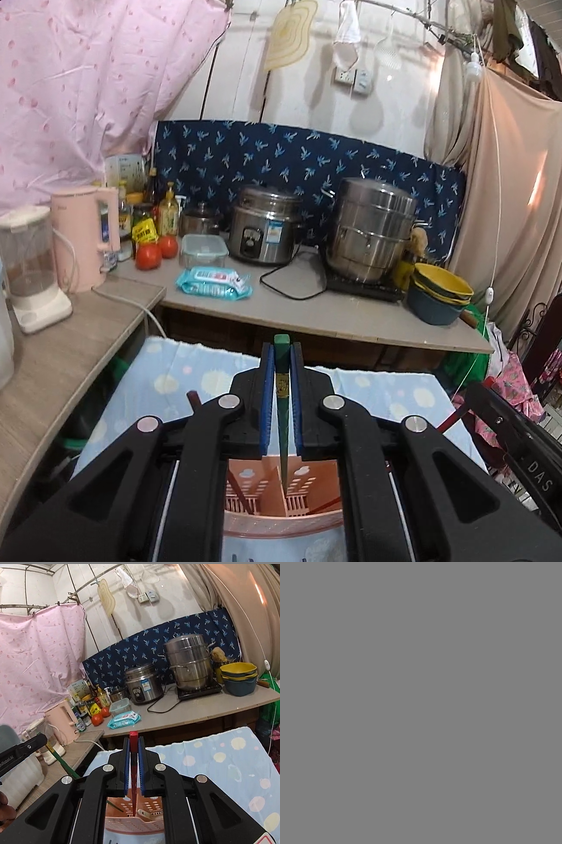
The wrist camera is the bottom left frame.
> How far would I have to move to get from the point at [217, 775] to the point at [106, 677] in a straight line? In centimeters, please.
122.1
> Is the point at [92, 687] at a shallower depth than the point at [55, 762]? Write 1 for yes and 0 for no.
0
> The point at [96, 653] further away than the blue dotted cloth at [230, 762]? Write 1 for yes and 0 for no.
1
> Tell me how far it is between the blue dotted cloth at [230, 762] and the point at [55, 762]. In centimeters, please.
75.7
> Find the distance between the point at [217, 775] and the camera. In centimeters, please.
29.5
